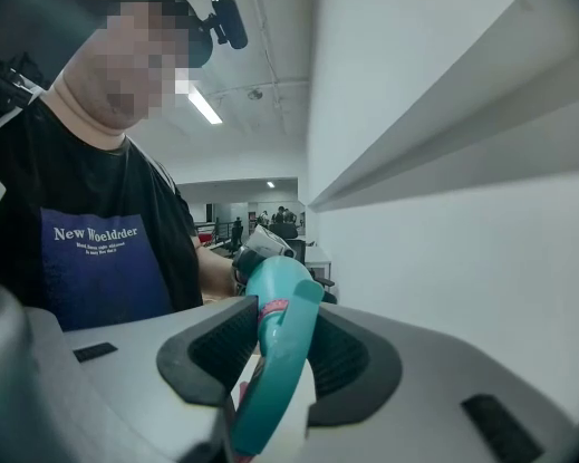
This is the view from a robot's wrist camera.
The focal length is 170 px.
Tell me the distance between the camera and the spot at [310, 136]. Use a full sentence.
Judging by eye, the spot at [310, 136] is 2.060 m from the camera.
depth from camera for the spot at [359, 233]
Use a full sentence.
The distance between the camera and the spot at [359, 233] comes out to 1.006 m.
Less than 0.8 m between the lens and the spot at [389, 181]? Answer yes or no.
yes
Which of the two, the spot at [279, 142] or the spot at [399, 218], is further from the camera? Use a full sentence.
For the spot at [279, 142] versus the spot at [399, 218], the deeper object is the spot at [279, 142].
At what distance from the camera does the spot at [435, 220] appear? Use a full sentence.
The spot at [435, 220] is at a depth of 0.395 m.
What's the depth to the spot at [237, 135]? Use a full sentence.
The z-distance from the camera to the spot at [237, 135] is 3.228 m.
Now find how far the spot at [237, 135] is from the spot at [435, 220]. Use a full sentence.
Taking depth into account, the spot at [435, 220] and the spot at [237, 135] are 3.821 m apart.
